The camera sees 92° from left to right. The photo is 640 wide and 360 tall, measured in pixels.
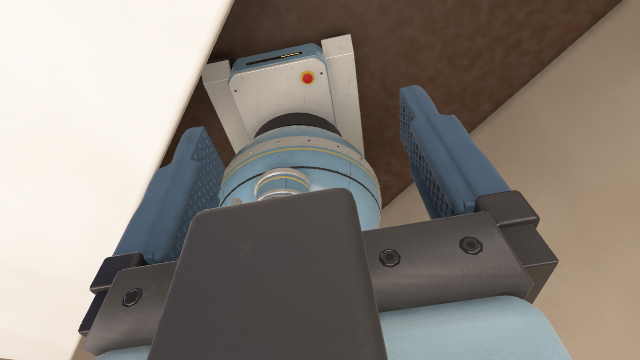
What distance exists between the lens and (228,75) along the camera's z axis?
1086mm

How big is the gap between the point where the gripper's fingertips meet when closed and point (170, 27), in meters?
0.37

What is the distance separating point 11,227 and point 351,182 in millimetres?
759

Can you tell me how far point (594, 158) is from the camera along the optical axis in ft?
3.31

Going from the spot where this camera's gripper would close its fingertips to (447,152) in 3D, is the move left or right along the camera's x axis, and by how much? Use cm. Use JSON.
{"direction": "right", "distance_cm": 5.1}

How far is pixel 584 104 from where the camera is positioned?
1.10 meters

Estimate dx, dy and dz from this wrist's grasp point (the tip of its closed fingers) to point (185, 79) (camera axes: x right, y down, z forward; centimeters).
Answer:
(-19.4, -12.6, 30.6)

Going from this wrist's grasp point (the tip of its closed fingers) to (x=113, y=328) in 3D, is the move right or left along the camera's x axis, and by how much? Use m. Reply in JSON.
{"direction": "left", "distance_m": 0.038}

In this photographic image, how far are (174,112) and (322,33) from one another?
81.2 cm

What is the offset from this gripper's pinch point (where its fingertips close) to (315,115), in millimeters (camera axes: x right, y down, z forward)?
(-9, -211, 969)

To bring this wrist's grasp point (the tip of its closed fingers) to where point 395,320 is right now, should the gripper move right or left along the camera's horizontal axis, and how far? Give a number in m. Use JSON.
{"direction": "right", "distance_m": 0.022}

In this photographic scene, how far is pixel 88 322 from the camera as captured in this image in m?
0.08

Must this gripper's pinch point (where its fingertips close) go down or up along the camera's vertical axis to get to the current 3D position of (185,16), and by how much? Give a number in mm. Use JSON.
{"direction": "up", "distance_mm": 191}

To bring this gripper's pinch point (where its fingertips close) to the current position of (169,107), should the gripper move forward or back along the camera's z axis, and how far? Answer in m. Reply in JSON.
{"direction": "forward", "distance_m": 0.334}

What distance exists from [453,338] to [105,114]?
1.917 ft

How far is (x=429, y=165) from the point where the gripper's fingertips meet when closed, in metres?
0.07

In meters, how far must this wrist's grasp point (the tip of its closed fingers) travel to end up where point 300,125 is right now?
0.84

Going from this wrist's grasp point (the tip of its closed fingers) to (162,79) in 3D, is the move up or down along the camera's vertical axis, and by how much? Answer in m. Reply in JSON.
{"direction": "up", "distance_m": 0.125}

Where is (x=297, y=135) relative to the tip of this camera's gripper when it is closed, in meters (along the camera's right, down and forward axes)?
(-0.056, -0.101, 0.715)

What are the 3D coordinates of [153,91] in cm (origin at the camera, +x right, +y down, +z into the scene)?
(-25.5, -13.5, 47.1)
